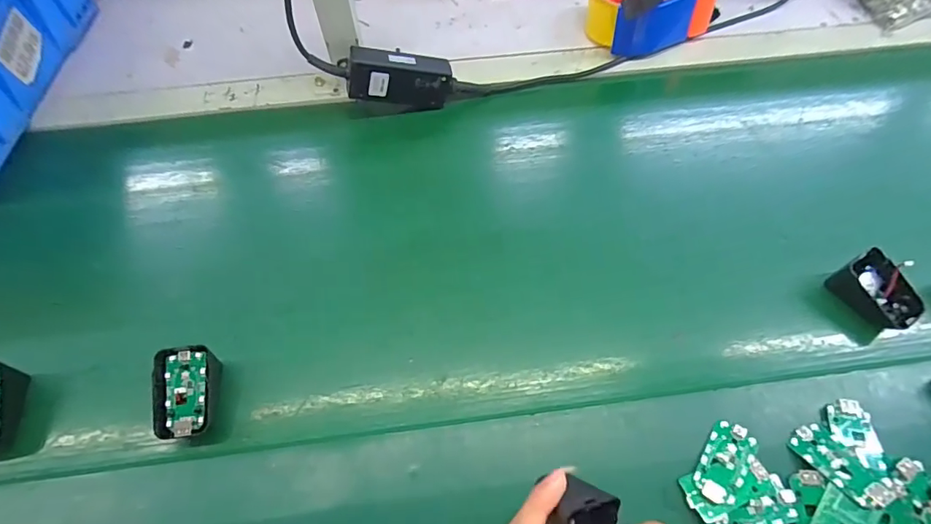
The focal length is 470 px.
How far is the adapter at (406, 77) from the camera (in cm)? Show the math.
Endpoints: (347, 73), (453, 89)
Physical size ≈ 12.4 cm
Apparent size = sqrt((453 - 347)^2 + (89 - 73)^2) = 107 px
Depth = focal length * physical size / apparent size = 470 * 12.4 / 107 = 54.5 cm
